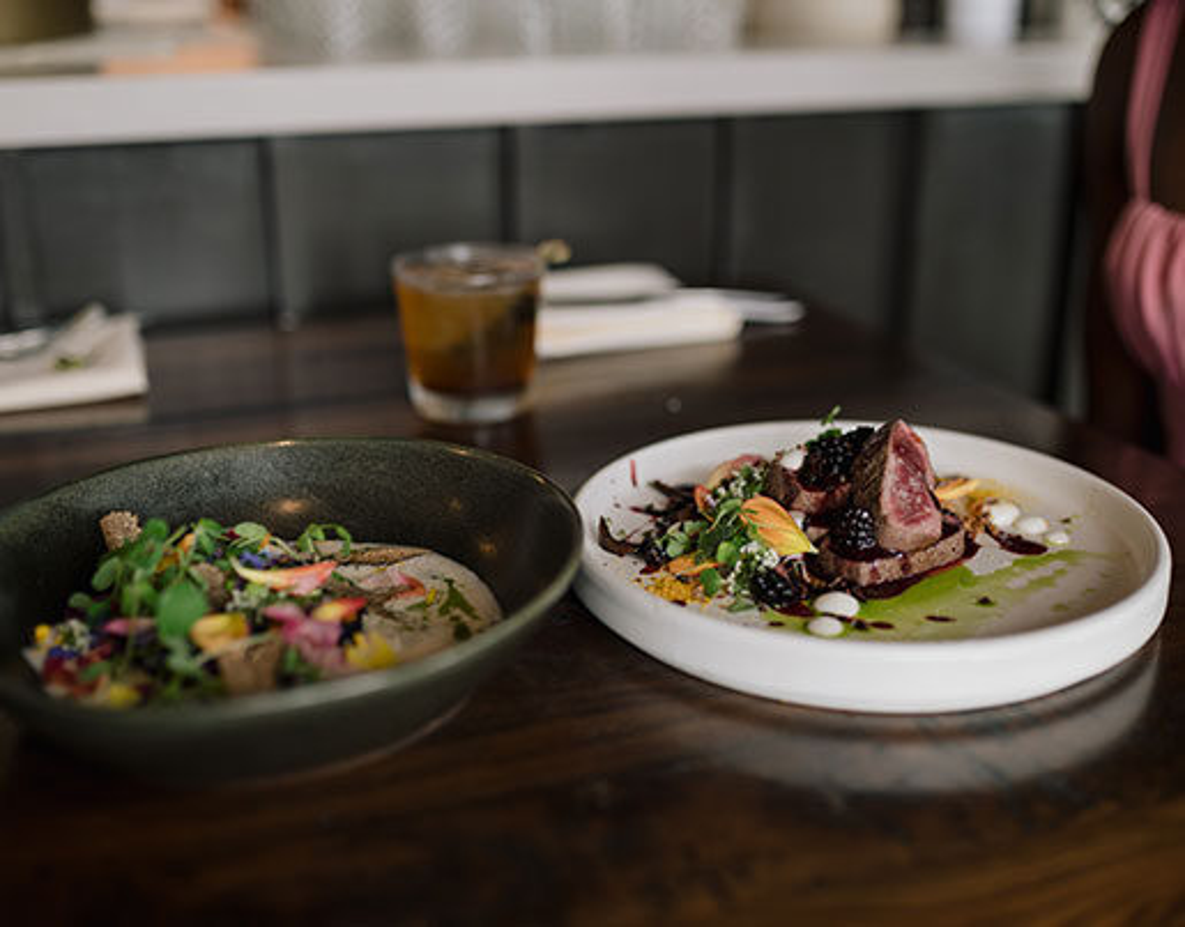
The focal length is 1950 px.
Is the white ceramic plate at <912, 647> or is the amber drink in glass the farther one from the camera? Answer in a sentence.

Of the white ceramic plate at <912, 647> and the amber drink in glass, the more distant from the viewpoint is the amber drink in glass.

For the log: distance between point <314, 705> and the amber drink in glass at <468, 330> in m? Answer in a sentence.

Between point <314, 705> and the amber drink in glass at <468, 330>, the distance is 0.412 m.

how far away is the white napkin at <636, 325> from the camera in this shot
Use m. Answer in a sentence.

Measured from the camera, the white napkin at <636, 325> is 1.231 m away.

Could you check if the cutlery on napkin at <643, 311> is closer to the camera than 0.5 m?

No

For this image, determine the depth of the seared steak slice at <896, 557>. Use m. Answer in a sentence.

The distance between the lens and the seared steak slice at <896, 557> is 0.832 m.

